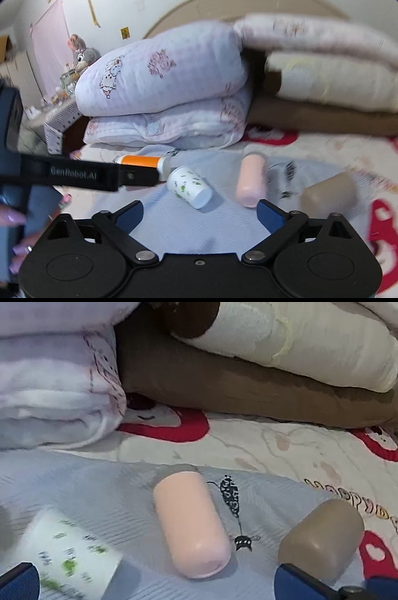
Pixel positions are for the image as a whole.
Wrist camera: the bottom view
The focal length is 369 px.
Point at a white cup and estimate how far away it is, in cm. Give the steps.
Pixel: (74, 561)
Opposite edges: (24, 531), (108, 587)
Span in pixels = √((108 - 24)² + (587 - 531)²) = 101 px
True span ≈ 8.3 cm
Depth = focal length · true span / span in pixels = 369 · 8.3 / 101 = 30.3 cm
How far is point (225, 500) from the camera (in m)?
0.460
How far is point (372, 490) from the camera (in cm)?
60.5
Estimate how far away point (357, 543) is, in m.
0.386
